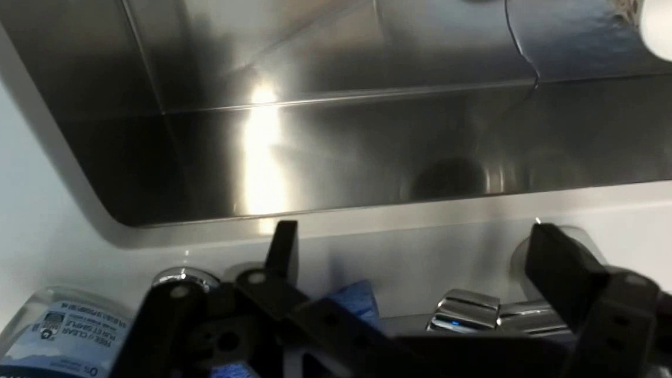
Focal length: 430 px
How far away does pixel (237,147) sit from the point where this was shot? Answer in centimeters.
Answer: 35.7
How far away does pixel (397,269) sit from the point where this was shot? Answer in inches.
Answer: 11.4
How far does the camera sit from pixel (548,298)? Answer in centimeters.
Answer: 14.5
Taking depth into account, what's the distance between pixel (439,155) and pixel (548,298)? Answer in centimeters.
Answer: 21.3
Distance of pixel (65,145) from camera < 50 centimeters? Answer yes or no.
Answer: Yes
